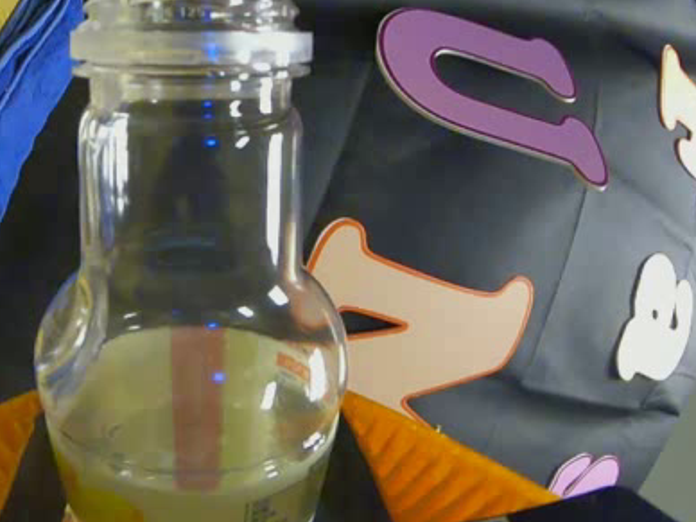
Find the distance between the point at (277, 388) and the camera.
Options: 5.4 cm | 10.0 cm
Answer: 10.0 cm
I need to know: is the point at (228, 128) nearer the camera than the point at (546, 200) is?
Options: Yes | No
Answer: Yes
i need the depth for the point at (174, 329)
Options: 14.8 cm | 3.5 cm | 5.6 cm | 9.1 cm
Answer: 9.1 cm
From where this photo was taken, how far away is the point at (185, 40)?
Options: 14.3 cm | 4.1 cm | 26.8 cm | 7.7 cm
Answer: 7.7 cm
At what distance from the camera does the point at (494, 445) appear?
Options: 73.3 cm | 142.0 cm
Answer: 73.3 cm
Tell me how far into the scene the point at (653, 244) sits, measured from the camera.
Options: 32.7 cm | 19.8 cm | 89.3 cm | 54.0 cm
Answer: 89.3 cm
